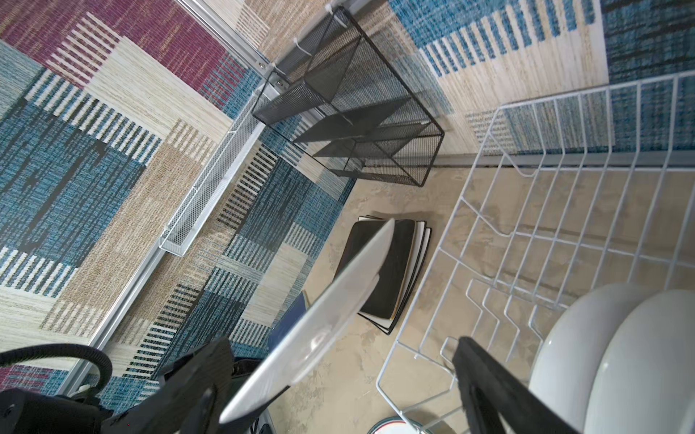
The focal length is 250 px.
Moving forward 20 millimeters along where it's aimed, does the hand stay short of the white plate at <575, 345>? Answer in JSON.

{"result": true}

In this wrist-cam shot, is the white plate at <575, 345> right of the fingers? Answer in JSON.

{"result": true}

